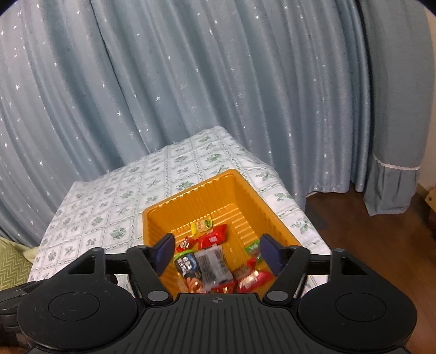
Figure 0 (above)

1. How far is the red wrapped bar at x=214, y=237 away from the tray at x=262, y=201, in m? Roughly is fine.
0.10 metres.
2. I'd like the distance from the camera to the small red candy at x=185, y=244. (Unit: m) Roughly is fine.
0.37 metres.
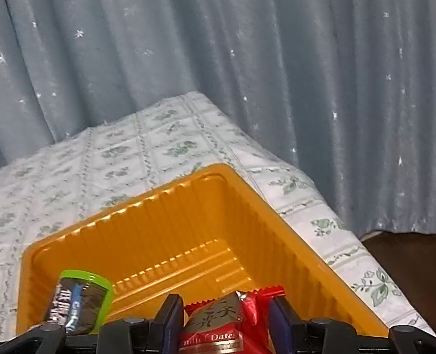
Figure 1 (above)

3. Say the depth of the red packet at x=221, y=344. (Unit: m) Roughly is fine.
0.12 metres.
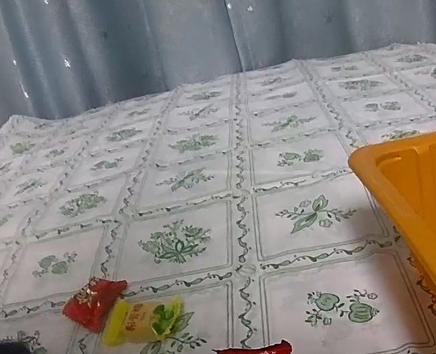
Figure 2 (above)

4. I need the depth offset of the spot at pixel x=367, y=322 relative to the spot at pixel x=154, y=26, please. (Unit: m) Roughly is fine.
-0.51 metres.
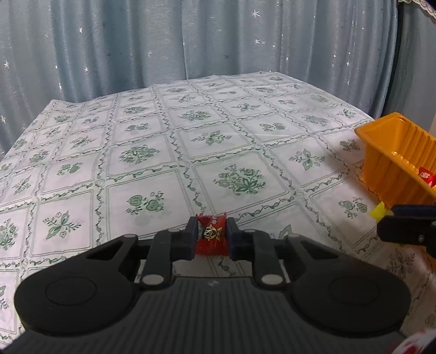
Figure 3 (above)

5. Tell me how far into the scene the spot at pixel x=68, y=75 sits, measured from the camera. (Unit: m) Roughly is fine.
0.45 metres.
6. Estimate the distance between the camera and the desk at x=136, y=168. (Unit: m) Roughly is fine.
0.24 metres.
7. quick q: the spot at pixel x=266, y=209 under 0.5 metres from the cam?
Yes.
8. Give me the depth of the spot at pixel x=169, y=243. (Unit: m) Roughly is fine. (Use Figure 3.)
0.09 metres.
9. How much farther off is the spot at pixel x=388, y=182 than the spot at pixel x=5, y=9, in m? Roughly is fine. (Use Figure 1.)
0.57 metres.
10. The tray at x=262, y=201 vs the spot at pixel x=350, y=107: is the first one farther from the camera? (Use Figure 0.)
No.
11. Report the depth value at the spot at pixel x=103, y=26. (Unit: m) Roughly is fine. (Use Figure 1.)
0.77 metres.
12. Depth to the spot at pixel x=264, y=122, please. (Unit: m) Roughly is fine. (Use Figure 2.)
0.47 metres.
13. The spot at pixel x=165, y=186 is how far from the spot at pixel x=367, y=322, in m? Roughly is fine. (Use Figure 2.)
0.23 metres.
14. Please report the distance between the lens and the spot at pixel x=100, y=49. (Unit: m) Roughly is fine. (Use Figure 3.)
0.46 metres.
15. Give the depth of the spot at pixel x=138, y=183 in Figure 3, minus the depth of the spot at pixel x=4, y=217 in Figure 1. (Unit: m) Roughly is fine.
-0.32 metres.
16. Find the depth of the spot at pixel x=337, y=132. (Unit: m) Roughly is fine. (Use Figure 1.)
0.94 metres.
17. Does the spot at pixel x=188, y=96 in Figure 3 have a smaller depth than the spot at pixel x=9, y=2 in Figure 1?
Yes.
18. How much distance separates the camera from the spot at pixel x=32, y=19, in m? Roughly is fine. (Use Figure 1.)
0.68 metres.
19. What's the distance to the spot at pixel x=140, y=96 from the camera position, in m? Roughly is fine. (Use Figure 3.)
0.45 metres.
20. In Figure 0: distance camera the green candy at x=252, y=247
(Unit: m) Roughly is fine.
0.32 metres.
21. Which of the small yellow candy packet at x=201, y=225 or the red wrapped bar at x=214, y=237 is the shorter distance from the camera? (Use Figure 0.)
The red wrapped bar.
